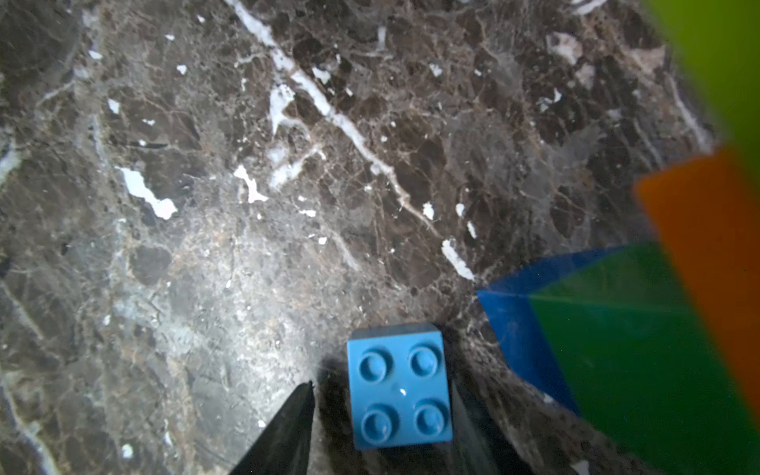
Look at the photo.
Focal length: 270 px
Quick one: in the hand's frame, is the light blue brick at pixel x=397, y=367 up or down from the tool line, and how far? Measure in centimetres. -> 1.7 up
Measure the sideways offset of the light blue brick at pixel x=397, y=367 from the jaws. Measure in centimetres. -> 0.6 to the right
